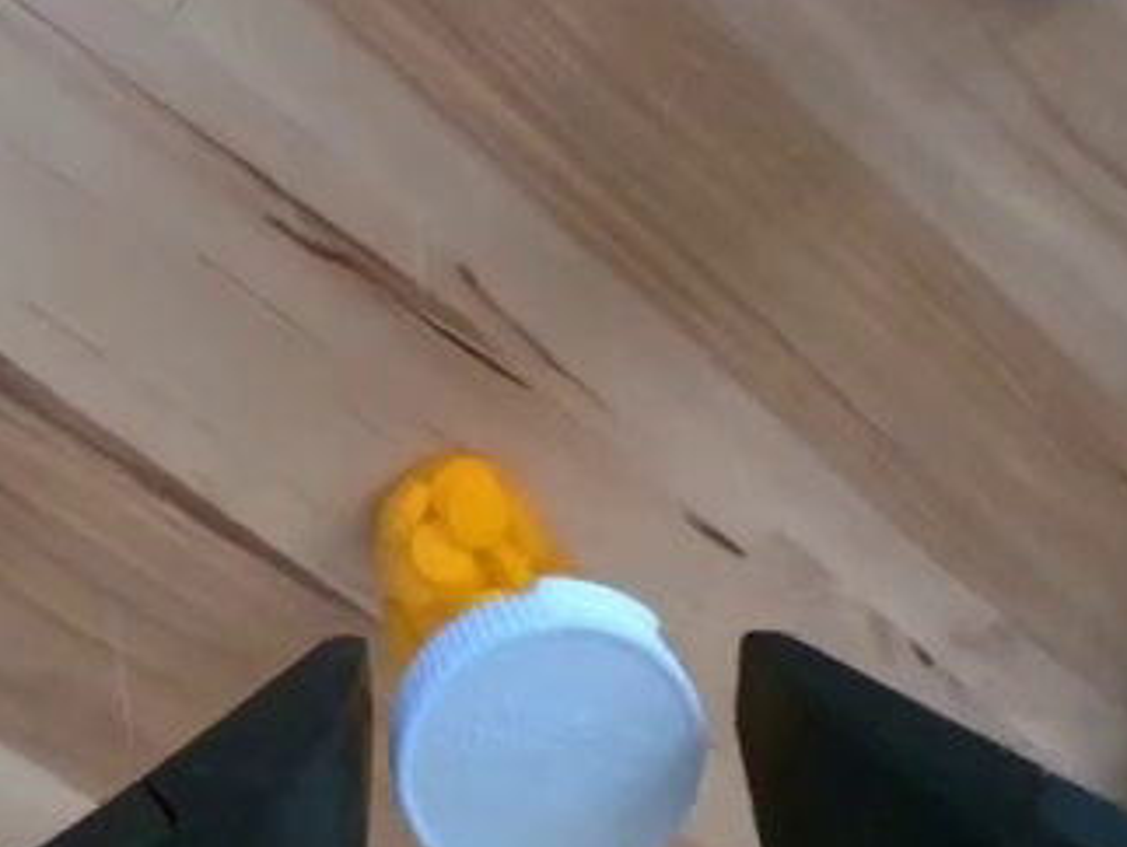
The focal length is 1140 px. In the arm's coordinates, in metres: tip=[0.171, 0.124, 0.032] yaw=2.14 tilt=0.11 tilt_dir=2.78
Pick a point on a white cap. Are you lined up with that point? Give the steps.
White cap: at (516, 694)
Spot straight below the gripper: (575, 677)
Error right in the picture ≈ -0.008 m
Error up in the picture ≈ 0.006 m
Picture right, in the arm's axes = (cos(yaw), sin(yaw)) = (cos(2.14), sin(2.14)) = (-0.539, 0.842)
Picture up, in the arm's axes = (-sin(yaw), cos(yaw)) = (-0.842, -0.539)
Move = error right × picture right + error up × picture up = -0.008 × (-0.539, 0.842) + 0.006 × (-0.842, -0.539) = (-0.001, -0.010) m
New position = tip + move = (0.171, 0.124) + (-0.001, -0.010) = (0.170, 0.114) m
Distance to move = √((-0.001)² + (-0.010)²) = 0.010 m
Lined up (within 0.02 m)? 0.010 < 0.02, so yes
